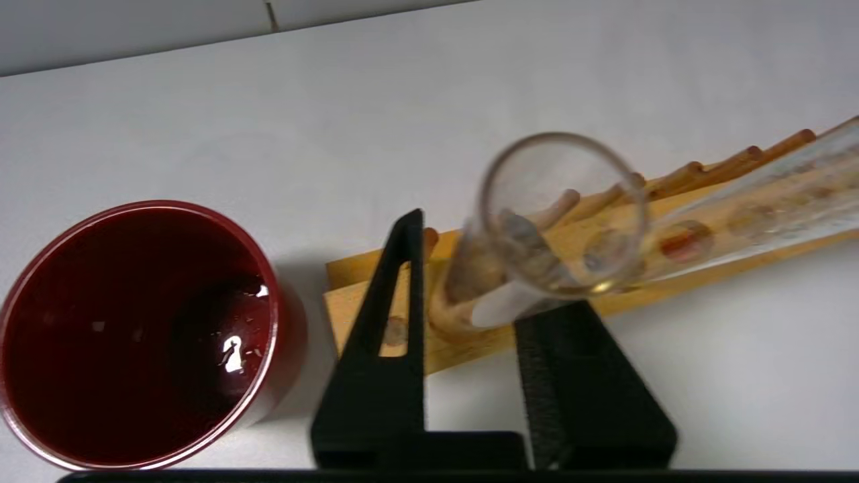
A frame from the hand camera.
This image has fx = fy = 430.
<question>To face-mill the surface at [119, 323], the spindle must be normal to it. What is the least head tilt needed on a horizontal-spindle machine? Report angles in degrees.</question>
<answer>4</answer>
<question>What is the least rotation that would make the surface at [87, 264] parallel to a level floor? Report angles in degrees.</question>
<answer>80</answer>
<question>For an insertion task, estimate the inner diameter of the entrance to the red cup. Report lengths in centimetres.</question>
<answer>7.4</answer>
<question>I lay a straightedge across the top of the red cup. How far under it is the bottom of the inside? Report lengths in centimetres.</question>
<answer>8.8</answer>
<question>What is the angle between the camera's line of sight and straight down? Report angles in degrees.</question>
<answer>17</answer>
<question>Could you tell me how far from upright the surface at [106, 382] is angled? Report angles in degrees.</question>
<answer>6</answer>
